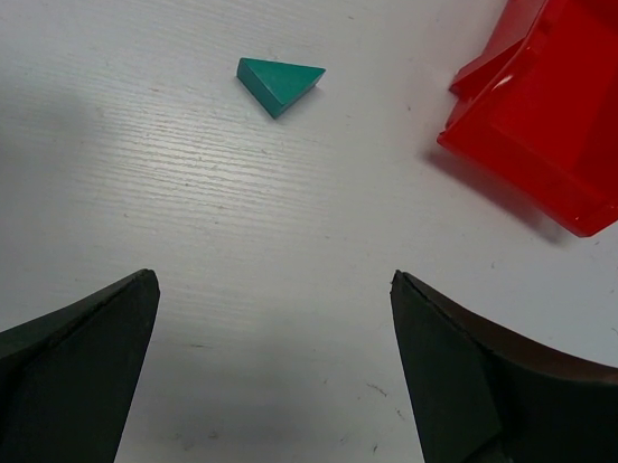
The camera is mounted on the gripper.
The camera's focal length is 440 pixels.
the spot at pixel 83,349 compared to the teal wedge at 281,84, nearer ... The spot at pixel 83,349.
the spot at pixel 84,257 depth estimate ... 236mm.
the spot at pixel 288,1 camera range ... 271mm.
